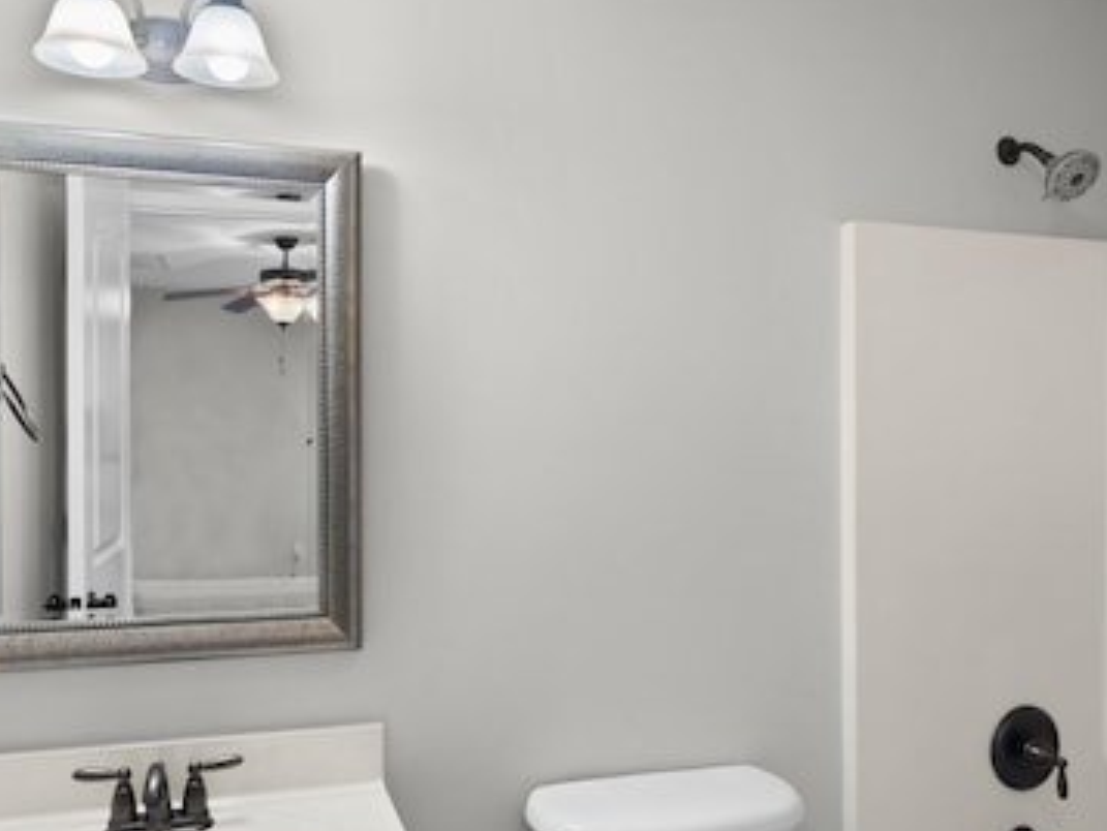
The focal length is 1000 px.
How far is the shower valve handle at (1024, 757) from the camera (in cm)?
207.2
